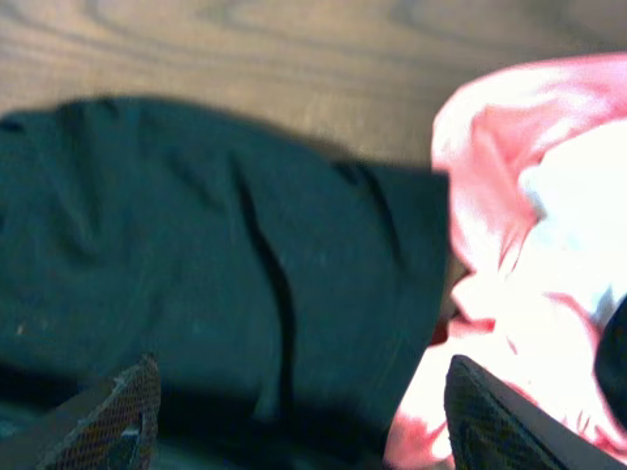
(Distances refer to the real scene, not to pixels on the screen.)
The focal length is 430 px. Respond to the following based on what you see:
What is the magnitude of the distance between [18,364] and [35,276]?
0.198 ft

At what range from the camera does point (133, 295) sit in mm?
278

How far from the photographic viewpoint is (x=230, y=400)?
25.7 centimetres

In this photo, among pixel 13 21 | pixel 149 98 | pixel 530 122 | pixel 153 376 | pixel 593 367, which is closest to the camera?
pixel 153 376

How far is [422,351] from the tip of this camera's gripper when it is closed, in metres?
0.16

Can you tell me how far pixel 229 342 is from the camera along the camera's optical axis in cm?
26.4

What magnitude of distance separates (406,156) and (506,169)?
5.9cm

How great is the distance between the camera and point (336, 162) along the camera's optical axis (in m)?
0.28

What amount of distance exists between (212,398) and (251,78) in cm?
21.5

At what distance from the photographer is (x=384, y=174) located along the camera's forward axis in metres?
0.27

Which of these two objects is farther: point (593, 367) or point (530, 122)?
point (530, 122)

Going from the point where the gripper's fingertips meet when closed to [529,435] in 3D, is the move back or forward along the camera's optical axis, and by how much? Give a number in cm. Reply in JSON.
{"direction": "back", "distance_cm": 3.2}

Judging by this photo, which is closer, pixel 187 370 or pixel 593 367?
pixel 593 367

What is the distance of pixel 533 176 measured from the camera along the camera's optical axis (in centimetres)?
23.2

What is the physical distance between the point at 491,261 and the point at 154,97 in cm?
25.1

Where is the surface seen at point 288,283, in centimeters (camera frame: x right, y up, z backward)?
(-1.6, -3.0, -26.5)

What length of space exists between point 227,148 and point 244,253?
0.238 feet

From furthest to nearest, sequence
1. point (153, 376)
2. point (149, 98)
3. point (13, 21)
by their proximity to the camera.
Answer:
1. point (13, 21)
2. point (149, 98)
3. point (153, 376)

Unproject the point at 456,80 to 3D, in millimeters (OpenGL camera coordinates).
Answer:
(93, 101, -277)

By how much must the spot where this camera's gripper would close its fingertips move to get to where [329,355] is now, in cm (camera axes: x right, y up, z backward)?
(1.2, -3.8, -15.9)

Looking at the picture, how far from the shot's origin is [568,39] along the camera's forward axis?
0.27 meters

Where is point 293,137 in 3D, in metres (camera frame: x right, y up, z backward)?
(-0.014, 0.065, -0.285)

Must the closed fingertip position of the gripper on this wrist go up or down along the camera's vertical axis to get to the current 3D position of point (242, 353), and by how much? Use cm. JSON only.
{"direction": "down", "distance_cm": 3.9}

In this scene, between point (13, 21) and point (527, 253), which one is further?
point (13, 21)

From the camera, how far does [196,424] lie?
257 mm

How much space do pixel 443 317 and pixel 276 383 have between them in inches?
4.22

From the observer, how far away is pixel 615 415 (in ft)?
0.66
